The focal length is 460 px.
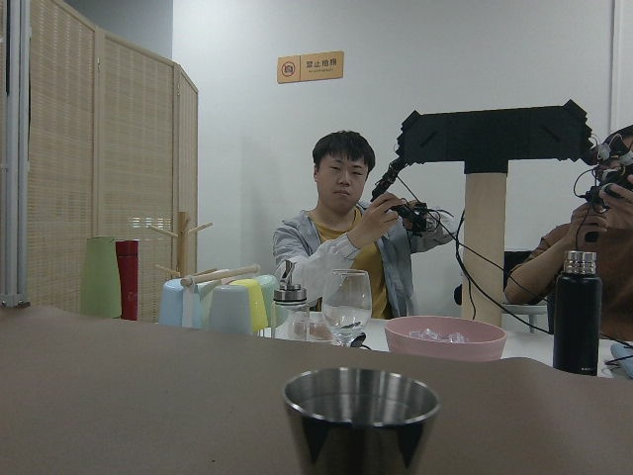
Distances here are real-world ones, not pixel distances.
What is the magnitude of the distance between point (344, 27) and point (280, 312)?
2293 mm

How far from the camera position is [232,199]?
9.271ft

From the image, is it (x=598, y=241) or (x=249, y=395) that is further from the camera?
(x=598, y=241)

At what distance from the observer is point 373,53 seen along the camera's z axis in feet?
8.305

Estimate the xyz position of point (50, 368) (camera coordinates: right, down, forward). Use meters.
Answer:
(-0.291, 0.140, 0.501)

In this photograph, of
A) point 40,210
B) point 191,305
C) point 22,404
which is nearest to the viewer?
point 22,404

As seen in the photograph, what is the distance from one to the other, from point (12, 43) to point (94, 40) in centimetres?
91.9

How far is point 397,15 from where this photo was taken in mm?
2486

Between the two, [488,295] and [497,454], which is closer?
[497,454]

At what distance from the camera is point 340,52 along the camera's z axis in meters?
2.589

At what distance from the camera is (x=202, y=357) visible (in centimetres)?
55.4

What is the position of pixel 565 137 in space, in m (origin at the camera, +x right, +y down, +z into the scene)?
(0.568, -0.236, 1.050)

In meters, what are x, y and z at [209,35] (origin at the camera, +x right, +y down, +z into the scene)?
(-0.669, -1.271, 2.849)

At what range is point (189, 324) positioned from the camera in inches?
29.44

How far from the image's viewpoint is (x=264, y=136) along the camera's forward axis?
108.28 inches

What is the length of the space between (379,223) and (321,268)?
200 mm

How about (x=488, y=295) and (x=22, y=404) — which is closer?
(x=22, y=404)

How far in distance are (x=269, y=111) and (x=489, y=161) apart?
73.10 inches

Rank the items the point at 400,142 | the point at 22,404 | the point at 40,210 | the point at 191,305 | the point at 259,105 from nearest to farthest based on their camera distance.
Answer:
the point at 22,404 < the point at 191,305 < the point at 400,142 < the point at 40,210 < the point at 259,105

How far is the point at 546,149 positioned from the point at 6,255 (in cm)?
113.5

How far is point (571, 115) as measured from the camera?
1.041m

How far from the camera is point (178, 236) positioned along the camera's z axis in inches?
43.78

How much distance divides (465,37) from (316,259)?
1754 millimetres
